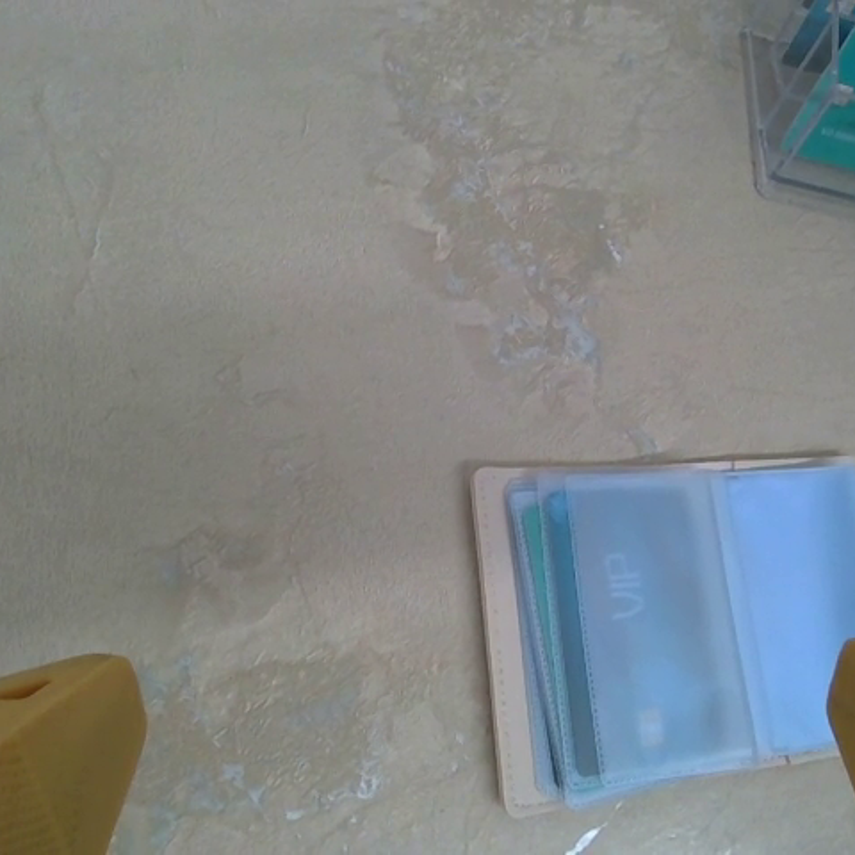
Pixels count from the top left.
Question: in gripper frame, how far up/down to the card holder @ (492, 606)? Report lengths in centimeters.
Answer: Shift 7.6 centimeters down.

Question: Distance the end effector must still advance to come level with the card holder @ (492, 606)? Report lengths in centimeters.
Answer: Still 10.2 centimeters.

